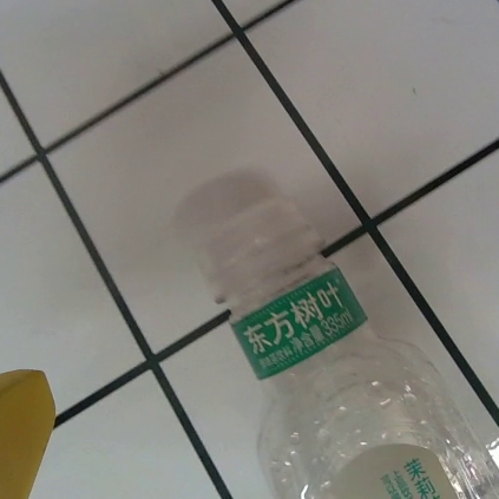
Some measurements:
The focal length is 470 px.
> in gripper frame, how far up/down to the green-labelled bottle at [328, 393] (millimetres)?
It's 24 mm down.
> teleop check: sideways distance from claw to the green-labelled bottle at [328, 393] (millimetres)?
From here, 14 mm to the right.
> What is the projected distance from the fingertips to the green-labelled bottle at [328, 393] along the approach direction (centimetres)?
About 2.3 cm.
